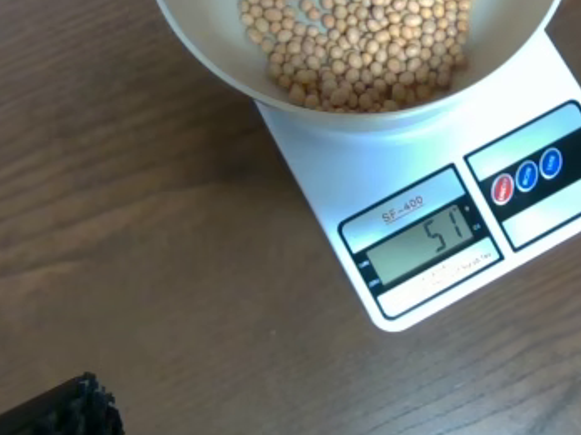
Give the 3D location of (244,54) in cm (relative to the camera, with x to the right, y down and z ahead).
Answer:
(-2.0, -7.6, 26.1)

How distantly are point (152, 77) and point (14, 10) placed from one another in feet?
0.31

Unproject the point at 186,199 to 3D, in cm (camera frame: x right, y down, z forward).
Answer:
(-5.5, -1.0, 30.5)

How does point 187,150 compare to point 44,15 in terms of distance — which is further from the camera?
point 44,15

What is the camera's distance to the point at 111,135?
0.32 m

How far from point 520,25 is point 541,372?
17.0 centimetres

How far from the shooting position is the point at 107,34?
33.0cm

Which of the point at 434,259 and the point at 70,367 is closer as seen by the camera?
the point at 434,259

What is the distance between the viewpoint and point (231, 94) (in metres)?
0.31

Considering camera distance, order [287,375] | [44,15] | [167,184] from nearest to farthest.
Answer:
[287,375]
[167,184]
[44,15]

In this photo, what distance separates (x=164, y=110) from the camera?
316mm

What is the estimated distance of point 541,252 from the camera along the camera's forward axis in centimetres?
25.8

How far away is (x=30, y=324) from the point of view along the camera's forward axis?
30.6cm

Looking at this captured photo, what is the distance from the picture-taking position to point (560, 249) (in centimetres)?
26.8

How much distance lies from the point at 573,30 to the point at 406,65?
11.7 cm

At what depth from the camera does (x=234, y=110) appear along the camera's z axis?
12.19 inches

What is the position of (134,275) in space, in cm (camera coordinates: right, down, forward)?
(-8.1, 3.1, 30.2)

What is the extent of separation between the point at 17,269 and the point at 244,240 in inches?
4.82

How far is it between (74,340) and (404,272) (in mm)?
176

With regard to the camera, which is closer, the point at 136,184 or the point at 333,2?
the point at 333,2

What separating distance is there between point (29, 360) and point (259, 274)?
12.7cm

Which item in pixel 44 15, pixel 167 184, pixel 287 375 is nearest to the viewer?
pixel 287 375

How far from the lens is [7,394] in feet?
0.99
